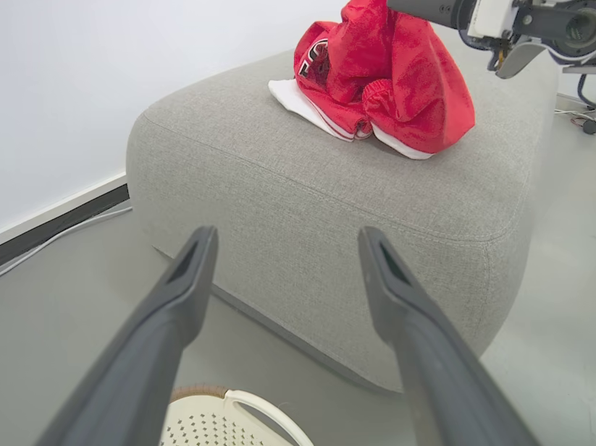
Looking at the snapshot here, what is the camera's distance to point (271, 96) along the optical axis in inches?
18.96

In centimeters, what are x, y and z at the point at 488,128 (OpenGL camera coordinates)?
(24.5, 12.2, -46.6)

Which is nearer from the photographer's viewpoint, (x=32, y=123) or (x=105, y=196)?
(x=32, y=123)

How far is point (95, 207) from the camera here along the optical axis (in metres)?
0.747

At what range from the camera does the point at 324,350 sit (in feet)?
1.485

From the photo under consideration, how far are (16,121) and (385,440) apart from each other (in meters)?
0.760

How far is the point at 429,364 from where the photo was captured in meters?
0.071

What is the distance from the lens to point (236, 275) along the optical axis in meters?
0.473

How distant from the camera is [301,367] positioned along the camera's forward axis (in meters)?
0.551

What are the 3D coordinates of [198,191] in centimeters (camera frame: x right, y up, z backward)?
(-12.4, 3.9, -43.7)

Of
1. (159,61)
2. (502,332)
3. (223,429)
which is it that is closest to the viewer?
(223,429)

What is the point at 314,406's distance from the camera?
1.667 ft

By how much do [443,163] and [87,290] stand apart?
60.7 centimetres

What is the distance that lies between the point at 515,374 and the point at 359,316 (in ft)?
1.223

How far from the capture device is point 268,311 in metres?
0.477

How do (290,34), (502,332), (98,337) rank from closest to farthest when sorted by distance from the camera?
1. (98,337)
2. (502,332)
3. (290,34)

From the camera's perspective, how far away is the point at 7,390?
1.522ft

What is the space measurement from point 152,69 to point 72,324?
0.532 metres

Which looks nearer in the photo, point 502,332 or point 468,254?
point 468,254

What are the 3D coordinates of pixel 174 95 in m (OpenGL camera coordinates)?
(-0.185, 0.192, -0.515)

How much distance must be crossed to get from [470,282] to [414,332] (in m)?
0.291

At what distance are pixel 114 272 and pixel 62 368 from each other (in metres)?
0.194

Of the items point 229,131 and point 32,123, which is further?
point 32,123
